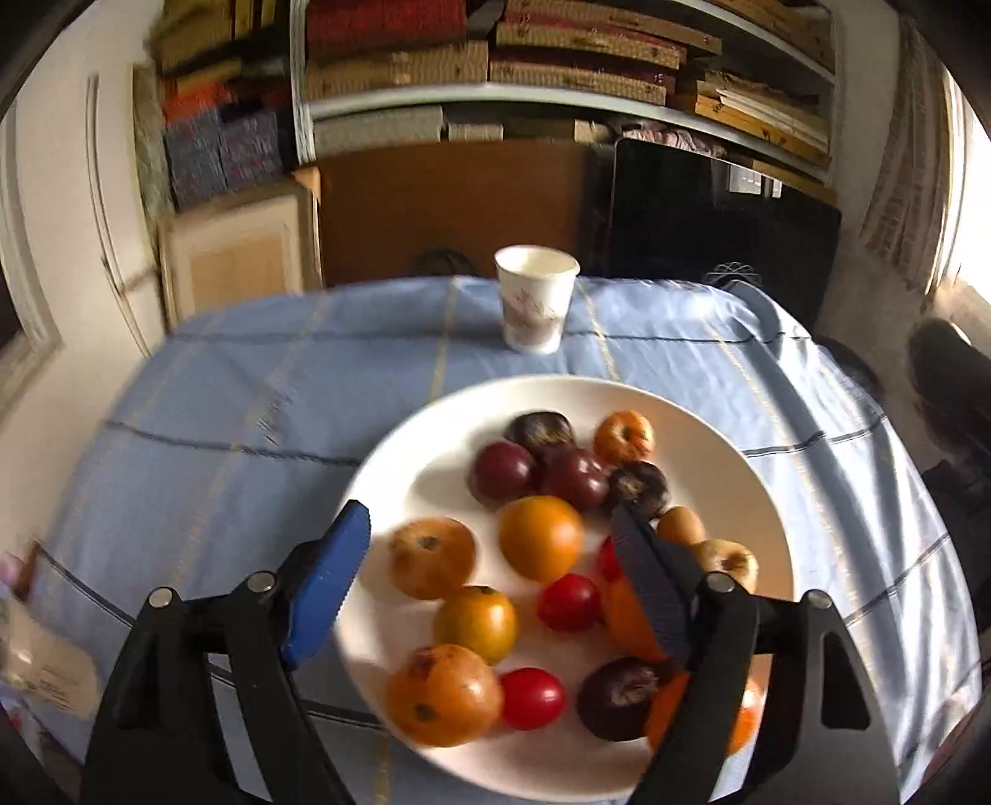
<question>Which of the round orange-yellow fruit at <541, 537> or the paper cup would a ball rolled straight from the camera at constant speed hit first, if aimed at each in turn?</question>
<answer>the round orange-yellow fruit</answer>
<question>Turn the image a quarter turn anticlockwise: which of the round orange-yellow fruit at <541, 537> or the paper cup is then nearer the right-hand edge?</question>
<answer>the round orange-yellow fruit</answer>
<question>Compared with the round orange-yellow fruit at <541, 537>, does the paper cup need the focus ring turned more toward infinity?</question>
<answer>yes</answer>
